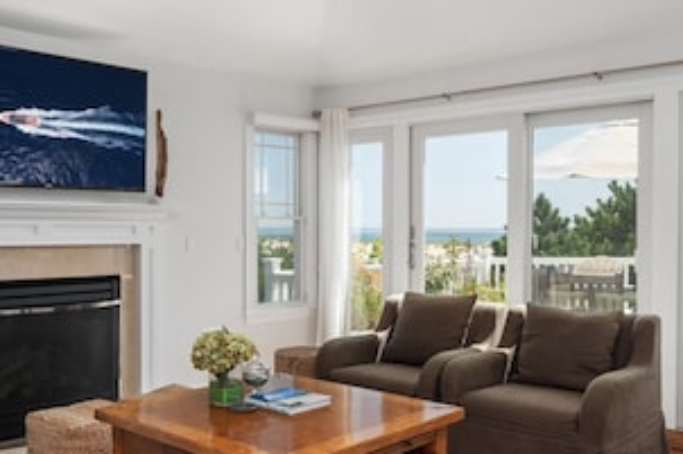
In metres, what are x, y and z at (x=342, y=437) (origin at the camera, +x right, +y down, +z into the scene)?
(0.00, 0.73, 2.57)

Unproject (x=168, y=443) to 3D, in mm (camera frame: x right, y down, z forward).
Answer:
(-617, 771, 2594)

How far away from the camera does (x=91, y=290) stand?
15.0 feet

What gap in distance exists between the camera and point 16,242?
13.6 feet

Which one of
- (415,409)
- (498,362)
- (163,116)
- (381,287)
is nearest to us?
(415,409)

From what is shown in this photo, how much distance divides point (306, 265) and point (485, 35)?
234 centimetres

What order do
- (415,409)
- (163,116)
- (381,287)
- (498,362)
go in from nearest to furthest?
(415,409) → (498,362) → (163,116) → (381,287)

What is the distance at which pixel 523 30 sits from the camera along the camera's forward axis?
4791mm

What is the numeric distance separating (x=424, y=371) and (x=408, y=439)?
47.6 inches

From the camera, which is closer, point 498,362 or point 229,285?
point 498,362

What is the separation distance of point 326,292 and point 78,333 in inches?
83.4

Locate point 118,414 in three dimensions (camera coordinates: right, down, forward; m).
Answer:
(-0.87, 0.73, 2.82)

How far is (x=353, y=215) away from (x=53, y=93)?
266cm

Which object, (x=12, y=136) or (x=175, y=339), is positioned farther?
(x=175, y=339)

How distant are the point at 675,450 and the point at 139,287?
3350 mm

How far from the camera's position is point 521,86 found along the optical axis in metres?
5.19

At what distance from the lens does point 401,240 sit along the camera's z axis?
587 centimetres

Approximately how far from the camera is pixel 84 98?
4.50m

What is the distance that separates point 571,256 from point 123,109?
10.1 ft

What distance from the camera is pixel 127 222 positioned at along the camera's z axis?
185 inches

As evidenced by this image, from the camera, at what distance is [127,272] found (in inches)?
188

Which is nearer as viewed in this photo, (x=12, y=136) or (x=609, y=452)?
(x=609, y=452)

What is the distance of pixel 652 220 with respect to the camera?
4.71 meters
